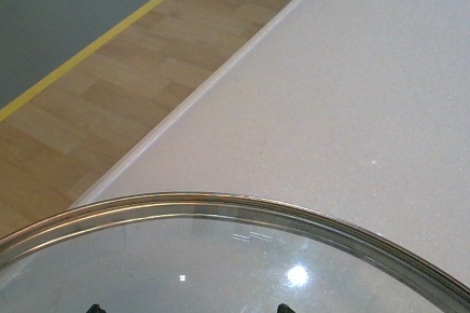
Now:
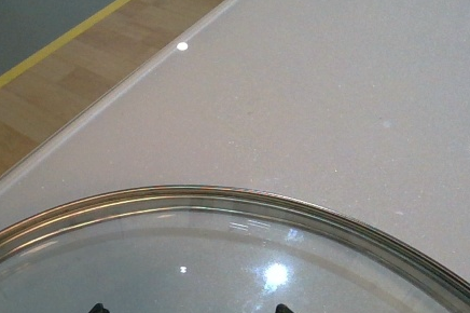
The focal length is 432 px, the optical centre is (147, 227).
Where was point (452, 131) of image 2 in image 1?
[421, 168]
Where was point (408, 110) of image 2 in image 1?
[387, 151]
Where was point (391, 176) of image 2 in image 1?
[370, 208]
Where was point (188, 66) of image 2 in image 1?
[210, 117]
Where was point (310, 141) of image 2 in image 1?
[308, 181]
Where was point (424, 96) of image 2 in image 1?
[401, 138]
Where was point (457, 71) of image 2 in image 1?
[430, 116]
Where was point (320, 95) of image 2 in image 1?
[317, 140]
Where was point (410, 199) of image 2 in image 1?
[382, 227]
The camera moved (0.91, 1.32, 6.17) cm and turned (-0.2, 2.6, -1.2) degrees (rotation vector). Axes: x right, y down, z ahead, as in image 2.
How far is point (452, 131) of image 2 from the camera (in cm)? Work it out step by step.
Match in image 1: (421, 168)
Lens distortion: small
With the camera's turn undone = (421, 168) rotated by (0.2, -2.6, 1.2) degrees = (396, 173)
Disparity in x = 396 - 452 = -56 px
Pixels from centre = 396 - 147 = 249 px
Depth = (focal length × move right - pixels from centre × move ahead) / disparity = (432 × 0.91 - 249 × 6.17) / (-56) = (393.12 - 1536.33) / (-56) = -1143.21 / (-56) = 20.4 cm
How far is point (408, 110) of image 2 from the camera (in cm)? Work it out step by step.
Match in image 1: (387, 151)
Lens distortion: small
With the camera's turn undone = (387, 151) rotated by (0.2, -2.6, 1.2) degrees = (364, 156)
Disparity in y = 156 - 110 = 46 px
Pixels from centre = 156 - 227 = -71 px
Depth = (focal length × move down - pixels from centre × move ahead) / disparity = (432 × 1.32 - (-71) × 6.17) / 46 = (570.24 - (-438.07)) / 46 = 1008.31 / 46 = 21.9 cm
